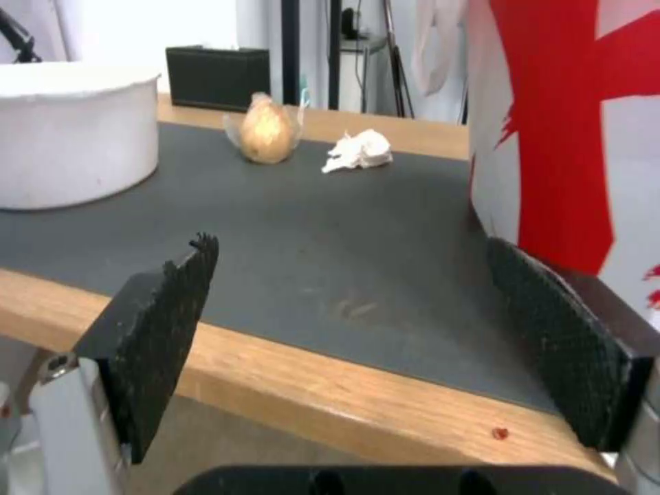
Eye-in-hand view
1. Kindly provide the distance between the round white bowl at (69, 151) and the grey mat at (330, 234). No need to be exact.
approx 27 cm
2. How much farther from the camera is the point at (39, 263) than the point at (128, 385)? No need to be exact.
by 22 cm
3. distance camera the round white bowl at (69, 151)
No need to be exact.
Its depth is about 34 cm.
4. What's the additional depth of the point at (313, 141) compared with the point at (626, 342)? No need to be exact.
51 cm behind.
5. 20 cm: is the grey mat at (330, 234) farther than that from the camera? Reply YES or NO.
YES
6. Depth estimate for the point at (89, 107), please. No need to be exact.
I'd estimate 33 cm.
7. the depth at the point at (471, 454)? No need to be exact.
19 cm.
